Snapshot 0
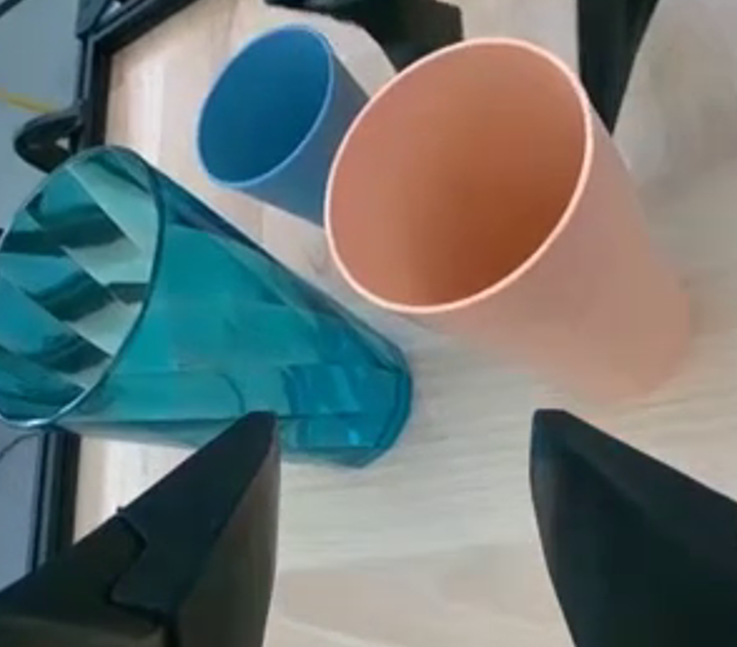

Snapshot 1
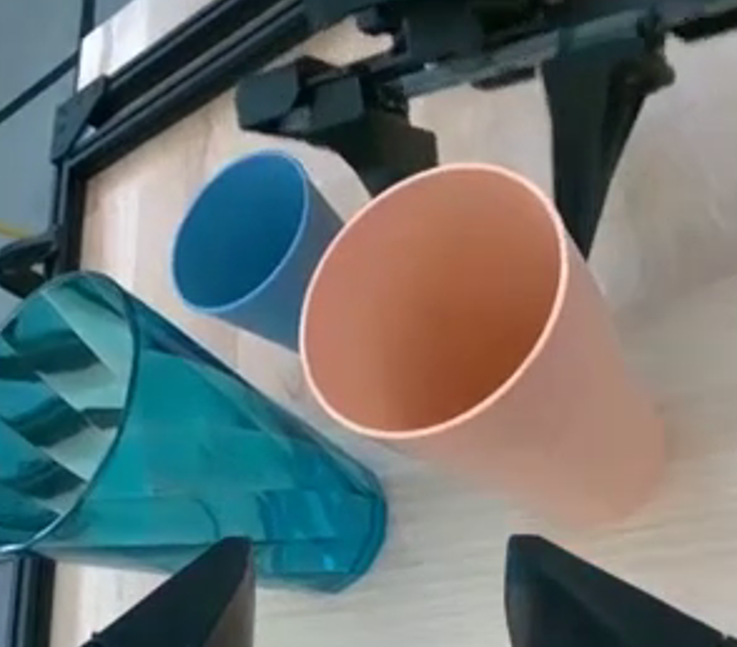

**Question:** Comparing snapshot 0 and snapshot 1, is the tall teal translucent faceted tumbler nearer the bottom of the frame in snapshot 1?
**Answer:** yes

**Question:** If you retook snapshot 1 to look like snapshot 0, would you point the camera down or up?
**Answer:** down

